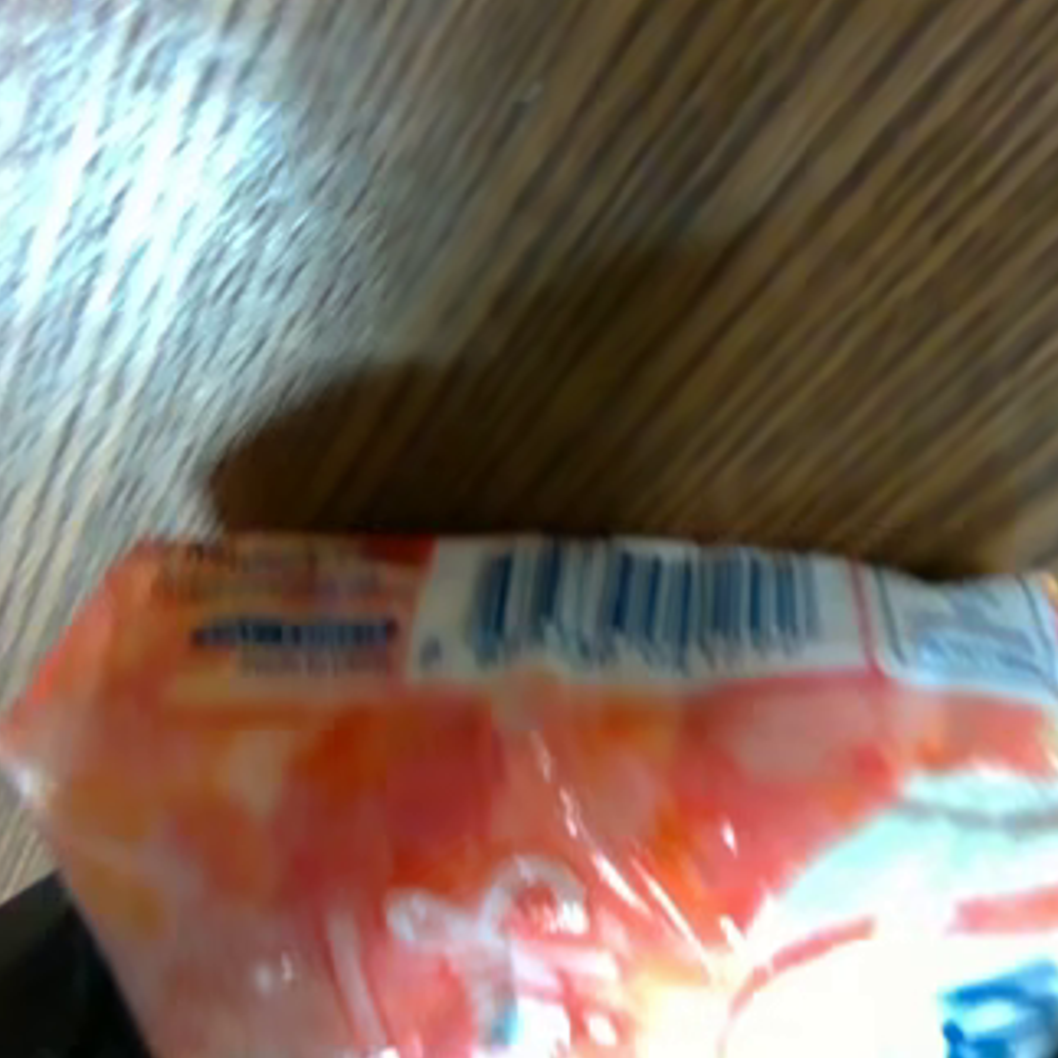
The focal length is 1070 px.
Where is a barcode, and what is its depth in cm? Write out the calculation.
Pixel: (591, 601)
Edges: (473, 601), (820, 608)
Span in the image = √((820 - 473)² + (608 - 601)²) = 347 px
Actual span ≈ 2.4 cm
Distance = focal length × actual span / span in the image = 1070 × 2.4 / 347 = 7.4 cm
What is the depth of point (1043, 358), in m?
0.072
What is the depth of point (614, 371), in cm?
7.7
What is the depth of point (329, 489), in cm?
8.8
